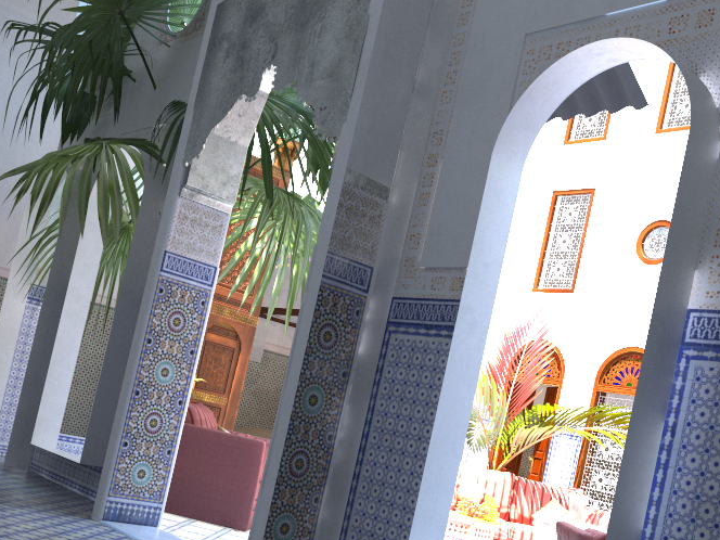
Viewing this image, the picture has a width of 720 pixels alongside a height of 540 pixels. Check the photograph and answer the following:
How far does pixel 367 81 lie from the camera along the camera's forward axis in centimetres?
345

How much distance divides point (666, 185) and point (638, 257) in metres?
0.63

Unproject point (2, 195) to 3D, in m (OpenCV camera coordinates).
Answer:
(-3.30, -0.69, 8.68)

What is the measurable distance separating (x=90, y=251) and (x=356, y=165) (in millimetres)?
2351

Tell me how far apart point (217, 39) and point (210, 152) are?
479 mm

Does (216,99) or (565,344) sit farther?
(565,344)

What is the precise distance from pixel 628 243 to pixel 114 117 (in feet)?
15.9

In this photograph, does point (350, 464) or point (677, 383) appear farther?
point (350, 464)

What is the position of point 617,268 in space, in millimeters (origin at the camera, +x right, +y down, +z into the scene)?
(2197, 2, 8372)

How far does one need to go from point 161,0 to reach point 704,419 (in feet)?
13.7

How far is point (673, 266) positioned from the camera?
2460mm

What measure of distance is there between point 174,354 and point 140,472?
0.54 meters

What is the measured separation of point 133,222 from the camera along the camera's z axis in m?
4.85

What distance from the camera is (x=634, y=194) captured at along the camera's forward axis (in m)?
8.46

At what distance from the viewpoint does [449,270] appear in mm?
3188

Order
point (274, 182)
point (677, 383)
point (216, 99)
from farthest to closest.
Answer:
point (274, 182) > point (216, 99) > point (677, 383)

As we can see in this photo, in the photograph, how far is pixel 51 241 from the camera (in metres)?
5.94

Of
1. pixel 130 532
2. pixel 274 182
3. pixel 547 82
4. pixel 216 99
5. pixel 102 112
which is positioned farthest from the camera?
pixel 274 182

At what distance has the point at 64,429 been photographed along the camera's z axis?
904cm

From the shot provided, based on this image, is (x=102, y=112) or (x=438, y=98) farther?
(x=102, y=112)

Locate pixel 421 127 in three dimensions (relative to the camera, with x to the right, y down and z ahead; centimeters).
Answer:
(22, -51, 352)

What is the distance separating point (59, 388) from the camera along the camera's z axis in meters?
5.10

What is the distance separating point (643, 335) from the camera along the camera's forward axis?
7971 millimetres
